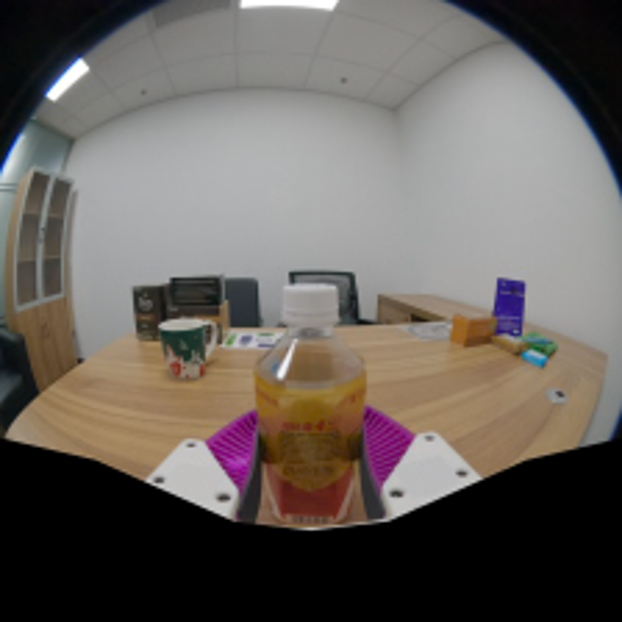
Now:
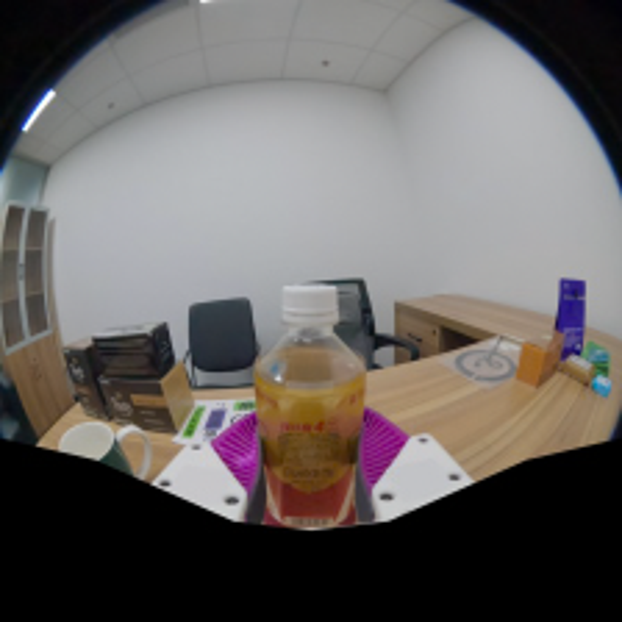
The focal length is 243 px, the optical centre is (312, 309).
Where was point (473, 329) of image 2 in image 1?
[434, 315]
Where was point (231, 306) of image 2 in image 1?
[240, 284]
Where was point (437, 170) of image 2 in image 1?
[429, 186]
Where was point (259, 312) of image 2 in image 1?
[263, 291]
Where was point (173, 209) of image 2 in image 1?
[196, 196]
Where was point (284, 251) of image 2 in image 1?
[289, 242]
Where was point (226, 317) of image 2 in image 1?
[236, 292]
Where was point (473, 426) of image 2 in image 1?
[407, 353]
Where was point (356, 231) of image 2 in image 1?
[352, 232]
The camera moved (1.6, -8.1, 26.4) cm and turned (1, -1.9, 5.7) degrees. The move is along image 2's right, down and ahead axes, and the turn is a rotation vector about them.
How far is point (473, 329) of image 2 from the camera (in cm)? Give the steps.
Same point in image 1: (434, 315)
Lens distortion: too large to triangulate
Estimated depth ≈ 72.1 cm
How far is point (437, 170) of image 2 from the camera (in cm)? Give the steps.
Same point in image 1: (429, 186)
Lens distortion: too large to triangulate
Estimated depth ≈ 129.5 cm
